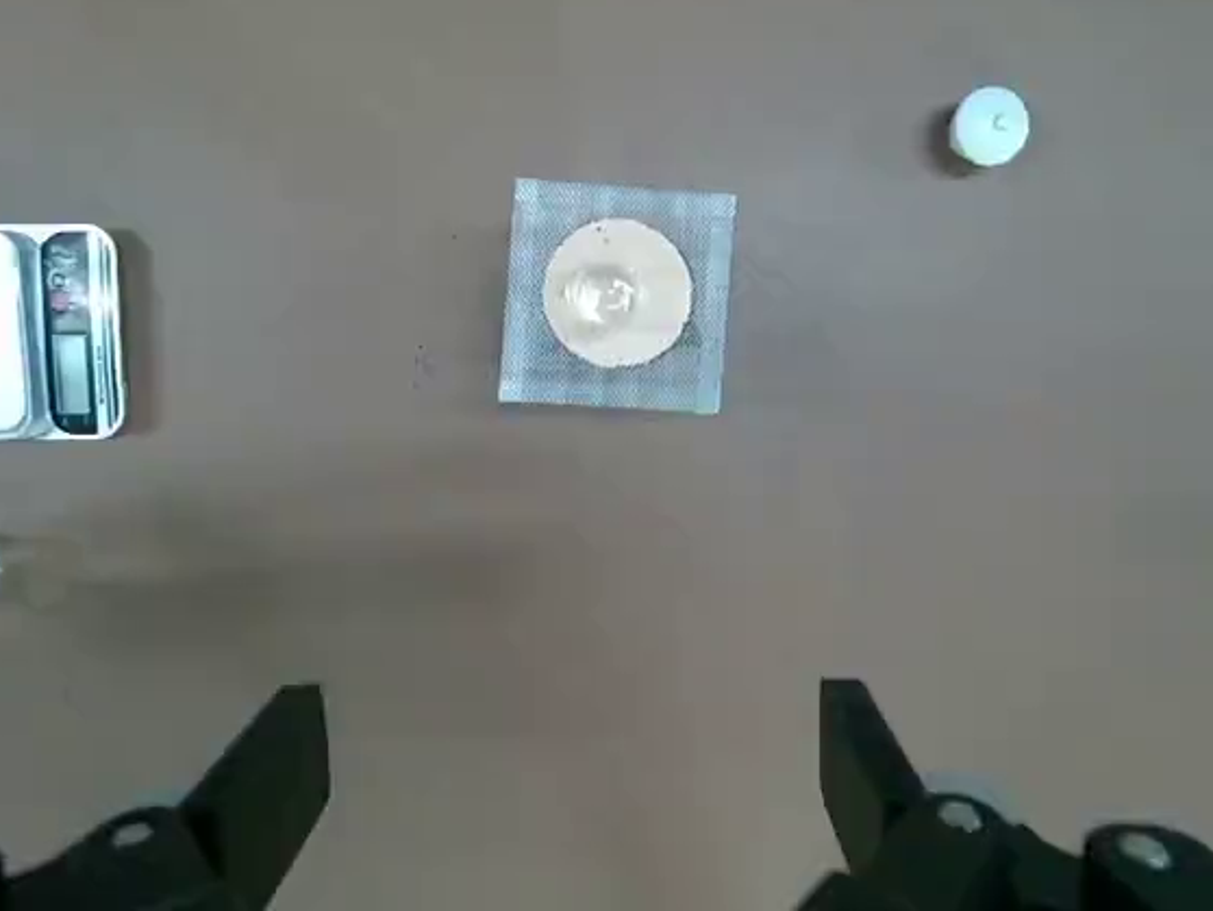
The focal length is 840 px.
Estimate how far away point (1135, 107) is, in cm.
59.5
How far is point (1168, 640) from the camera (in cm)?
62.5
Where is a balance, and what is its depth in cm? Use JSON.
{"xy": [22, 296], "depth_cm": 56.6}
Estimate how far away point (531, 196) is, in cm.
47.5
